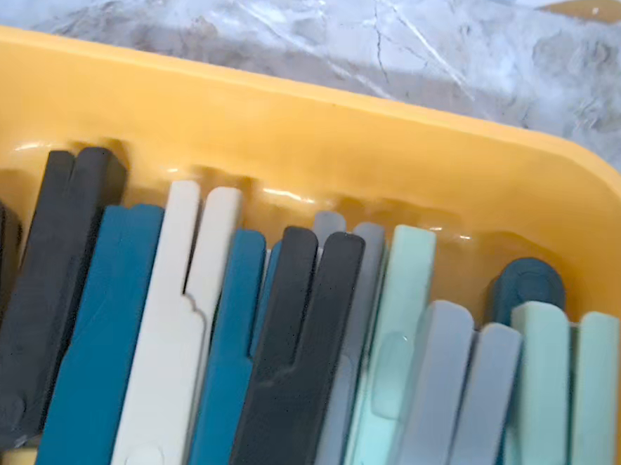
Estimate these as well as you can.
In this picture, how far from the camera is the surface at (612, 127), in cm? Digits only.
28.1
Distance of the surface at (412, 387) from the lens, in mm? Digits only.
182
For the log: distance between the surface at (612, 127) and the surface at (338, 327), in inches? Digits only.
8.6
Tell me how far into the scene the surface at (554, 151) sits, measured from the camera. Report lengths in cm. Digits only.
19.5
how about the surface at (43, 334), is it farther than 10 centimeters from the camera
yep
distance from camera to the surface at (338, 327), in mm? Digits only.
189
